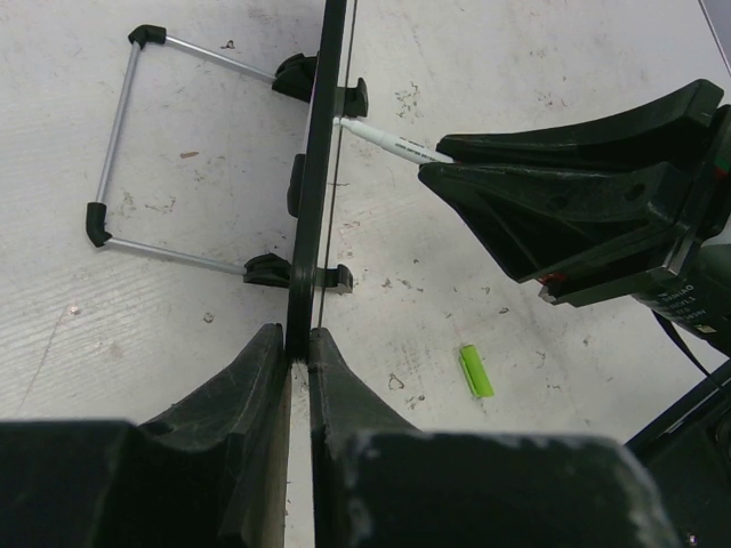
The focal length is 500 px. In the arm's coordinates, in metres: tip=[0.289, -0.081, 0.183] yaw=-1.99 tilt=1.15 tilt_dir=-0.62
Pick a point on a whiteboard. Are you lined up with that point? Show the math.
Whiteboard: pixel (318, 171)
Where the gripper would land, going straight down: (195, 363)
Offset right in the image ≈ -0.011 m (measured in the arm's xy plane; from this camera angle, the point appears right of the landing spot)
Offset up in the image ≈ 0.035 m
Image right, in the arm's axes = (cos(yaw), sin(yaw)) = (cos(-1.99), sin(-1.99)) = (-0.407, -0.913)
Image up, in the arm's axes = (-sin(yaw), cos(yaw)) = (0.913, -0.407)
Move = offset right · image right + offset up · image up = -0.011 · (-0.407, -0.913) + 0.035 · (0.913, -0.407) = (0.036, -0.004) m
Target = tip + move = (0.289, -0.081) + (0.036, -0.004) = (0.325, -0.085) m
Distance to move = √(0.036² + (-0.004)²) = 0.036 m
Lined up (within 0.02 m)? 0.036 ≥ 0.02, so no
